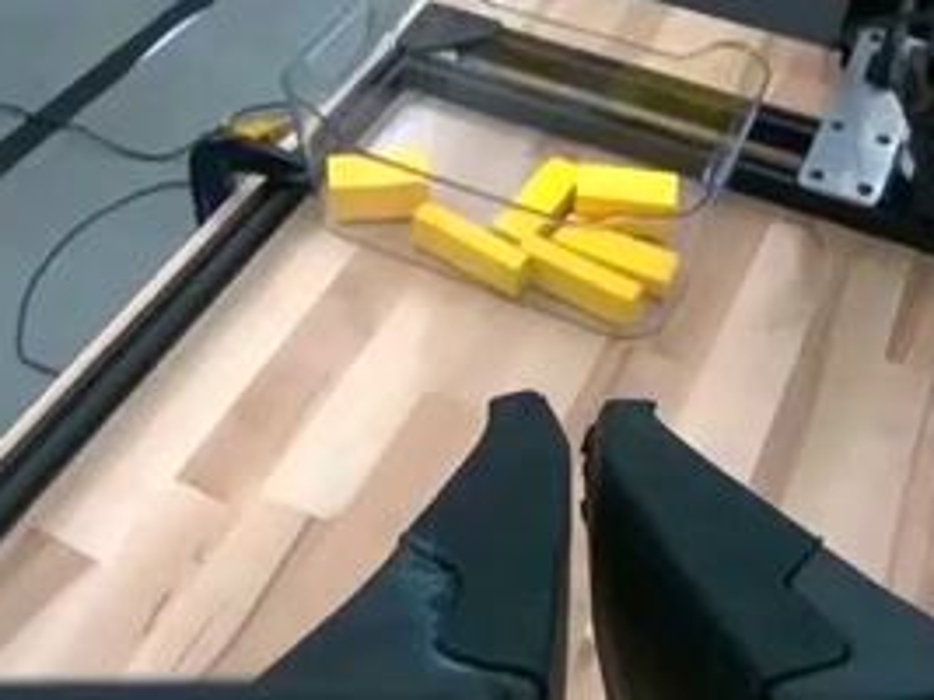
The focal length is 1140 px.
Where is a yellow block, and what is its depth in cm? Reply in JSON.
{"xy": [453, 239], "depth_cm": 67.1}
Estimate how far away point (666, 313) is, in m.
0.662
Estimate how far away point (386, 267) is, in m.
0.684
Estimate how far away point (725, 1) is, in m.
2.398
